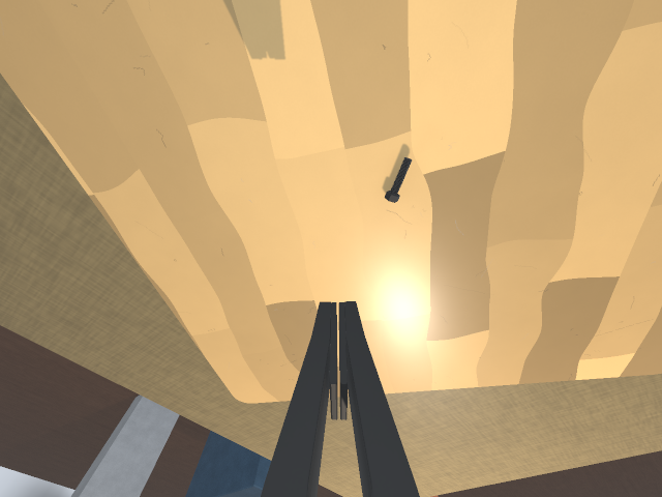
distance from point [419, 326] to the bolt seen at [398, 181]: 5.3 in.
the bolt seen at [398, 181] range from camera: 6.3 in.
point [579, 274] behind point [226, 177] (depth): 1.1 in.
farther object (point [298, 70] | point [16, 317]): Point [16, 317].
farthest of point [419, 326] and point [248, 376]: Point [248, 376].
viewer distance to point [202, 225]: 7.5 in.
